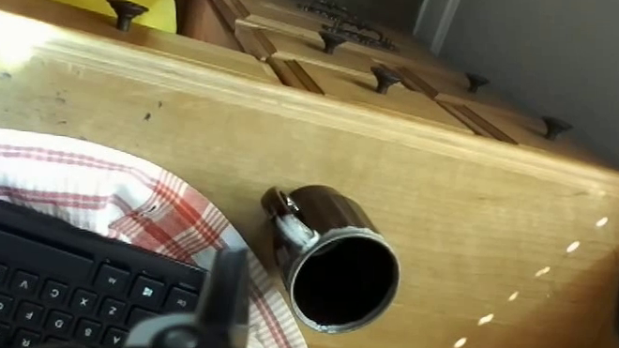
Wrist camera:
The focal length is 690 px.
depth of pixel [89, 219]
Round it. 17 inches.
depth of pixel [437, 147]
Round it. 20 inches.
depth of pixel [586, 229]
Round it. 23 inches.
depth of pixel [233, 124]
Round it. 18 inches.
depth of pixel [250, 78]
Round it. 18 inches.
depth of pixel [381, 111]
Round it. 20 inches.
